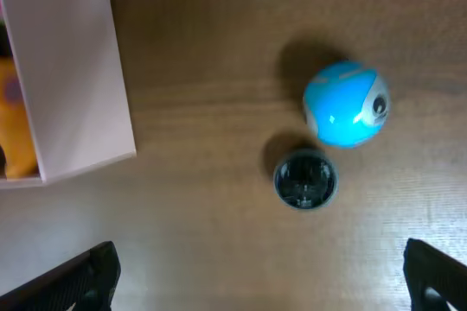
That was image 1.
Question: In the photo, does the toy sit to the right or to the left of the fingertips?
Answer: left

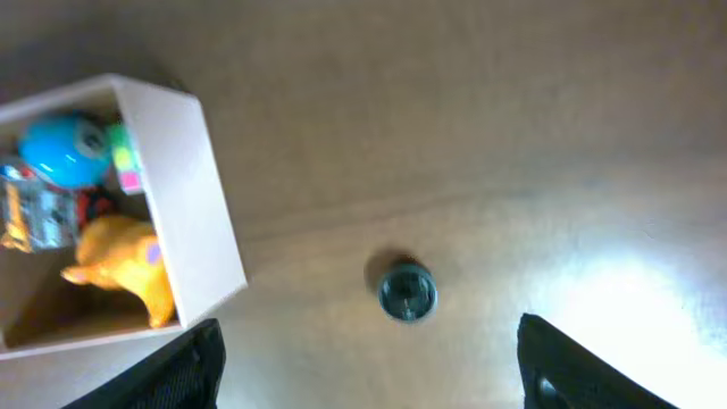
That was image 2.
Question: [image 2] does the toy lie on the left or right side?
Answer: left

